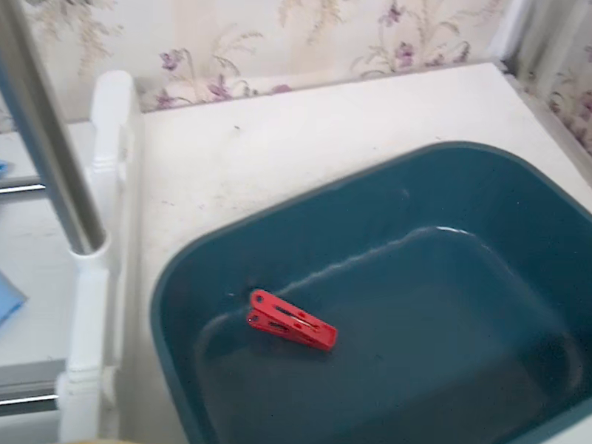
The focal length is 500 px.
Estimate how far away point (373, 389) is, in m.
0.295
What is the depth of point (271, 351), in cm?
31.3
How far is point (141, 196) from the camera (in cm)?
40.4
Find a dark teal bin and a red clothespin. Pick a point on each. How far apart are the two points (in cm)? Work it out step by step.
Dark teal bin: pixel (504, 319), depth ≈ 31.4 cm
Red clothespin: pixel (273, 316), depth ≈ 30.1 cm
Gap in the image plane ≈ 14.7 cm
Depth gap = 31.4 − 30.1 = 1.3 cm
Distance = √(gap in the image plane² + depth gap²) = √(14.7² + 1.3²) = 14.8 cm
